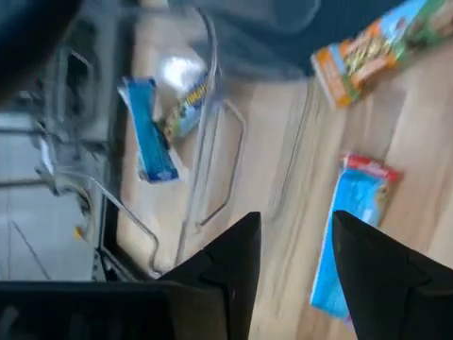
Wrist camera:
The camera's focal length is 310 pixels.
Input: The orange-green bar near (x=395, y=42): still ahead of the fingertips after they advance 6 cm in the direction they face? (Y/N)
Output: Y.
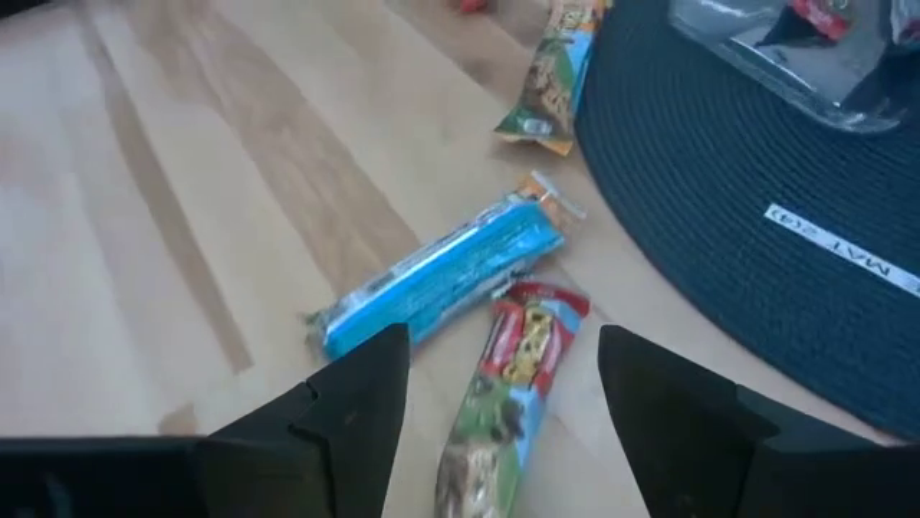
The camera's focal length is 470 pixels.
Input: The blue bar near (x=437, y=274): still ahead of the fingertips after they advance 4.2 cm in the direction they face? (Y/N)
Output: Y.
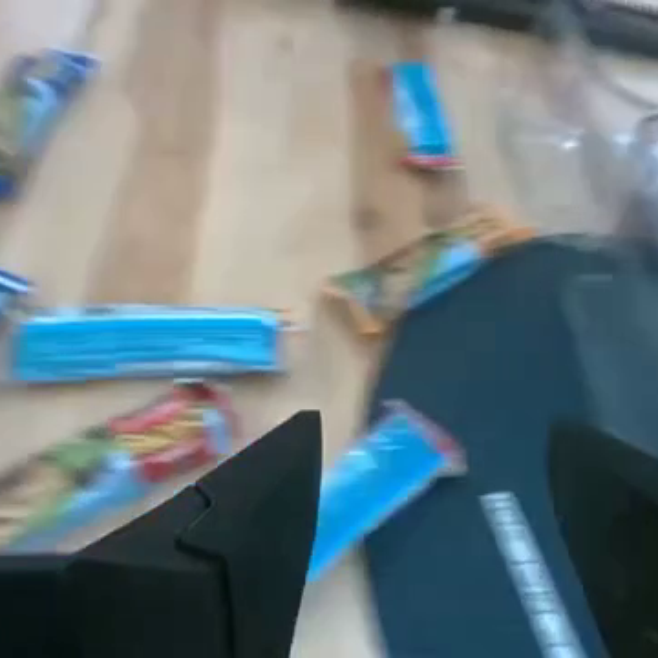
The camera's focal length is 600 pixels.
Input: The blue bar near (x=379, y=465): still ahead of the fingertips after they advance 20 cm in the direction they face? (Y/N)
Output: N.
